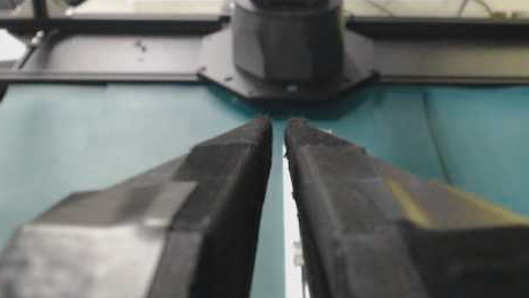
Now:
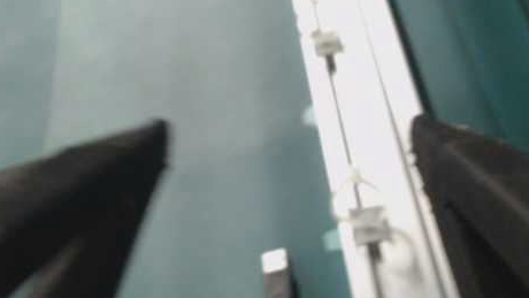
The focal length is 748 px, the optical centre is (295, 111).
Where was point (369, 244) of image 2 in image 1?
out of view
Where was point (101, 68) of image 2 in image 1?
hidden
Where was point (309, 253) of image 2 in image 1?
out of view
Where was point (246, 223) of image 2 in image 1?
out of view
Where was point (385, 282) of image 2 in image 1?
out of view
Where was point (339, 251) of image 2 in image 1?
out of view
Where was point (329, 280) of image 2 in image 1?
out of view
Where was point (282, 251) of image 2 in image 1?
out of view
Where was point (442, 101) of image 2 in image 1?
out of view
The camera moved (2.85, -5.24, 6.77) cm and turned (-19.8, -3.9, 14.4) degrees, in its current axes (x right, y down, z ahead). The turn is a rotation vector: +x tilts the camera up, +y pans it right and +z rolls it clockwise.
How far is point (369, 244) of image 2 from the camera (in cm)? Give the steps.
Same point in image 1: out of view, so can't triangulate
Depth ≈ 38.2 cm
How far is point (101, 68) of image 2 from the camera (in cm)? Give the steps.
Same point in image 1: hidden, so can't triangulate
Depth ≈ 56.2 cm
